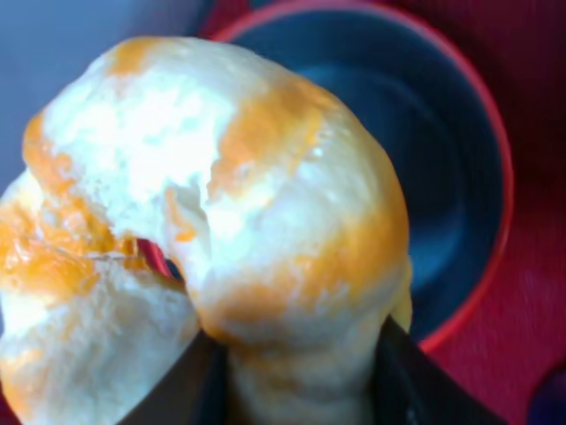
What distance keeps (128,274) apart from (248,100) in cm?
5.2

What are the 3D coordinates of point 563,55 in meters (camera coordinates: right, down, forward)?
(0.129, -0.071, 0.249)

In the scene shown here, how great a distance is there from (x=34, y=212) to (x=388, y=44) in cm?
15.7

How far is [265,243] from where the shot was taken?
90 millimetres

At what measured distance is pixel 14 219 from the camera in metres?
0.122

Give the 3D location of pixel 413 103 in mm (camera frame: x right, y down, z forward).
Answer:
(58, -47, 238)

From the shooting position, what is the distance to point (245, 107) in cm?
9.7

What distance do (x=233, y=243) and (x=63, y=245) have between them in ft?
0.162

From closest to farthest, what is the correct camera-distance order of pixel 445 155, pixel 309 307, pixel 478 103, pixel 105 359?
pixel 309 307 → pixel 105 359 → pixel 478 103 → pixel 445 155

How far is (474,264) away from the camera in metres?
0.212

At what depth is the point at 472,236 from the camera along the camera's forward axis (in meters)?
0.223

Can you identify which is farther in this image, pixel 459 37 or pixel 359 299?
pixel 459 37

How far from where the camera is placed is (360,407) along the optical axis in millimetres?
102

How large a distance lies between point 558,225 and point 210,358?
8.45 inches

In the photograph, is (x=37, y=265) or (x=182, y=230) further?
(x=37, y=265)

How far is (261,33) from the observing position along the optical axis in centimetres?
22.4

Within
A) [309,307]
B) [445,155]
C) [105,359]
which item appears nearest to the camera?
[309,307]

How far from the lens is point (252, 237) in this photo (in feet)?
0.296

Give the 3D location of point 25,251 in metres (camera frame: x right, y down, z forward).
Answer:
(-0.058, 0.009, 0.122)

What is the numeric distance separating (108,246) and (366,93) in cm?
15.9

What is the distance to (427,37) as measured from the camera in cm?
20.6

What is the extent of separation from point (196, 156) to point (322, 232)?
26mm

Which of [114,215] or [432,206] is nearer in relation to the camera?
[114,215]
